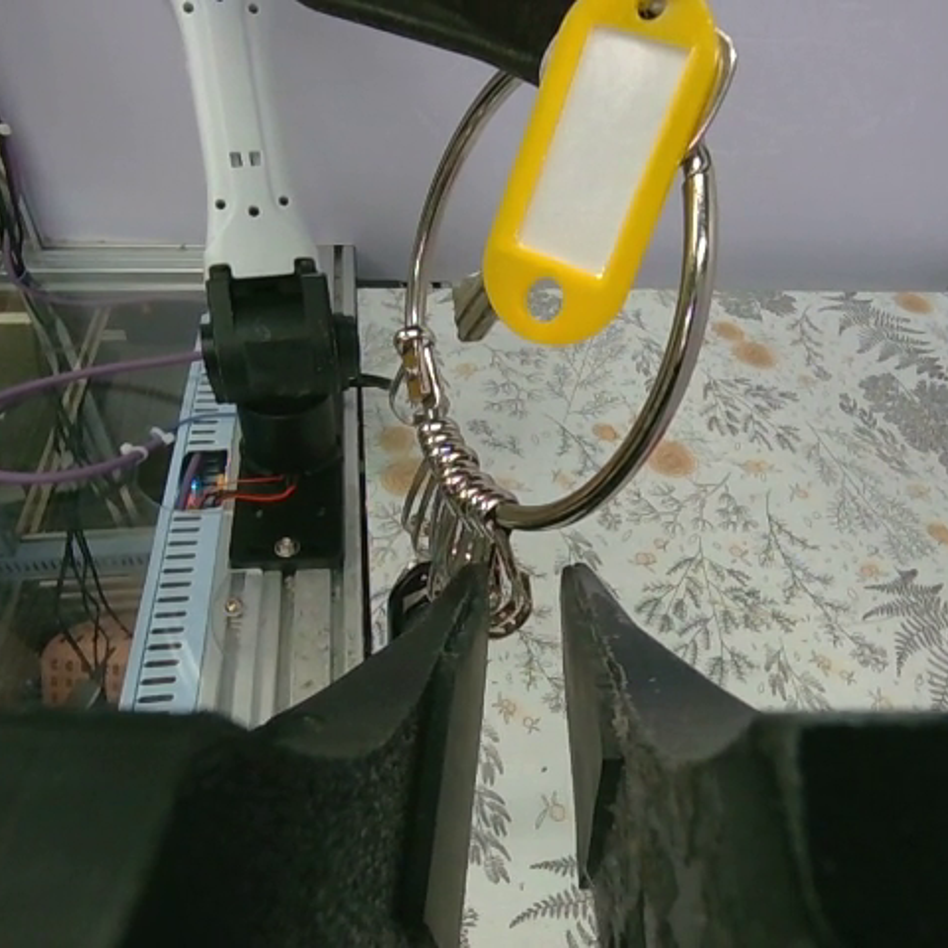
> how much to nudge the hand left or right for the yellow tag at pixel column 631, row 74
Answer in m. Return JSON. Count left as positive.
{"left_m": -0.013}
> depth of the yellow tag
Answer in m. Return JSON.
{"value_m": 0.096}
